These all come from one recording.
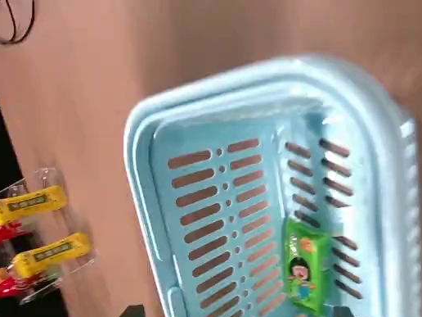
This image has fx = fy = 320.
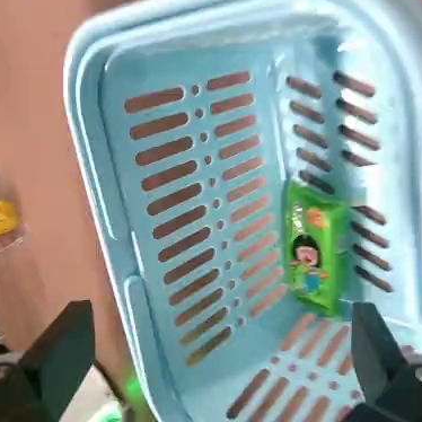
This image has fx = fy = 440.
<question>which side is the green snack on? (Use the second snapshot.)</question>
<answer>Right</answer>
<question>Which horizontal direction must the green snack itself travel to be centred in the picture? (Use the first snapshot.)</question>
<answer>Left</answer>
